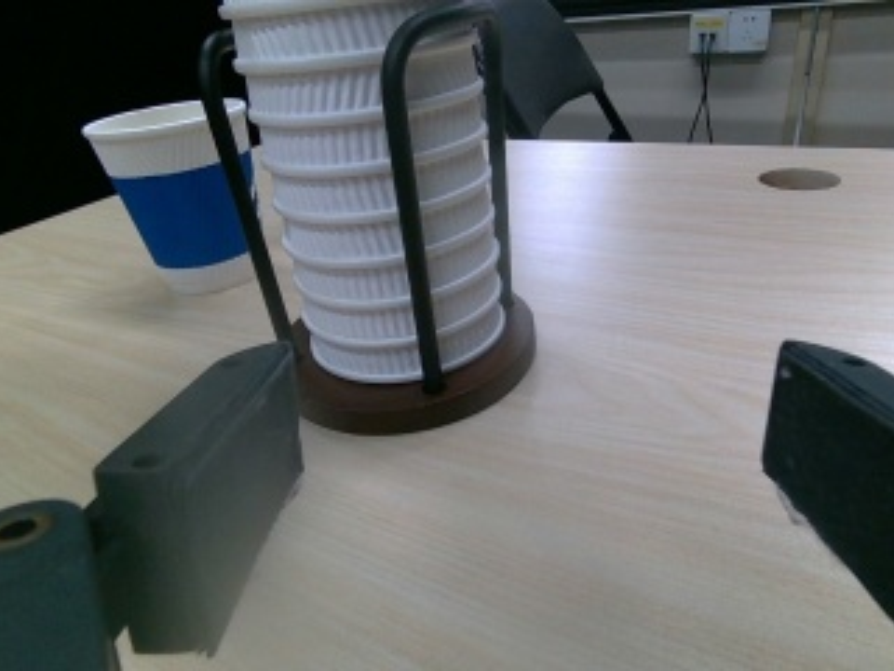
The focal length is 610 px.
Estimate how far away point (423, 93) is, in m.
0.178
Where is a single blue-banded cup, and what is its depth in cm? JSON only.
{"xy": [174, 194], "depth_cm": 30.2}
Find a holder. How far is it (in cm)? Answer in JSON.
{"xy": [417, 398], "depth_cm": 21.1}
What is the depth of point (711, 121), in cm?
152.1
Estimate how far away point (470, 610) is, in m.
0.150
